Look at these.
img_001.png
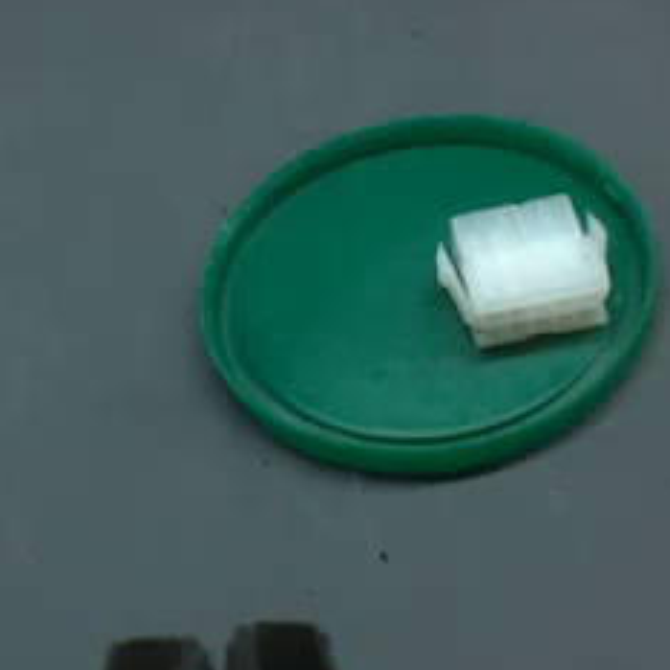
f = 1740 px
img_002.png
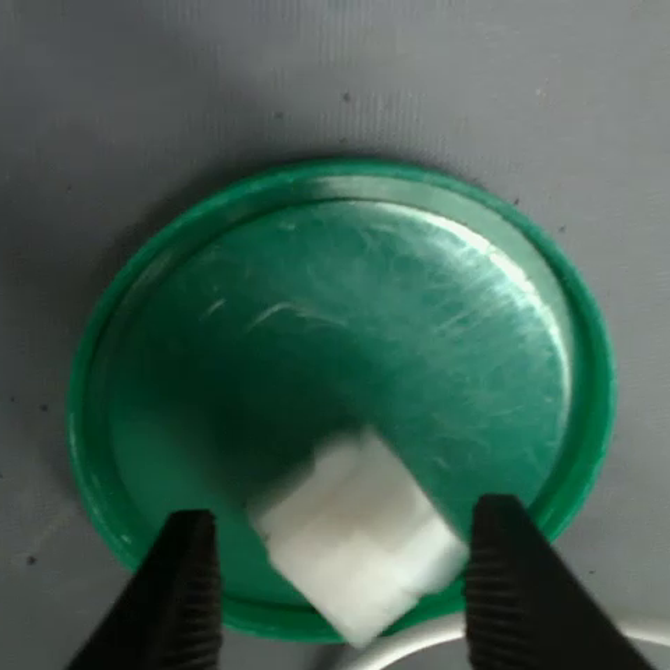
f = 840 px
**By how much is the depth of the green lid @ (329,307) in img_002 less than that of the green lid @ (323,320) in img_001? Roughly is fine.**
8 inches.

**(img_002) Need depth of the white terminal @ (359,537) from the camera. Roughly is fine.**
Roughly 5 inches.

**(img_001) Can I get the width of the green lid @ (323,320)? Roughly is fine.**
Roughly 3 inches.

